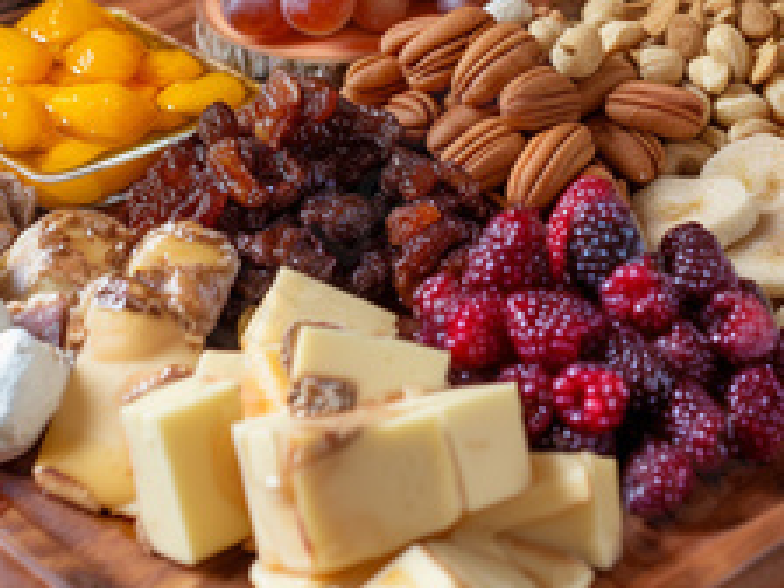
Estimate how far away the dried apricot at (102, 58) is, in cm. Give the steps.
Edges: (63, 52), (145, 56)
Real size ≈ 2.5 cm
Size in pixels = √((145 - 63)² + (56 - 52)²) = 82 px
Focal length ≈ 3000 px
Distance from the camera = focal length · real size / size in pixels = 3000 · 2.5 / 82 = 91.5 cm
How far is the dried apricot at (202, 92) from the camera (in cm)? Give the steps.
Edges: (158, 106), (245, 83)
Real size ≈ 2.7 cm
Size in pixels = √((245 - 158)² + (106 - 83)²) = 90 px
Distance from the camera = focal length · real size / size in pixels = 3000 · 2.7 / 90 = 90.0 cm
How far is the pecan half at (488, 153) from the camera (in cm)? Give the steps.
Edges: (503, 120), (465, 174)
Real size ≈ 1.9 cm
Size in pixels = √((503 - 465)² + (174 - 120)²) = 66 px
Distance from the camera = focal length · real size / size in pixels = 3000 · 1.9 / 66 = 86.4 cm
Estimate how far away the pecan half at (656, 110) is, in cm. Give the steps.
Edges: (606, 96), (707, 126)
Real size ≈ 3.1 cm
Size in pixels = √((707 - 606)² + (126 - 96)²) = 105 px
Distance from the camera = focal length · real size / size in pixels = 3000 · 3.1 / 105 = 88.6 cm
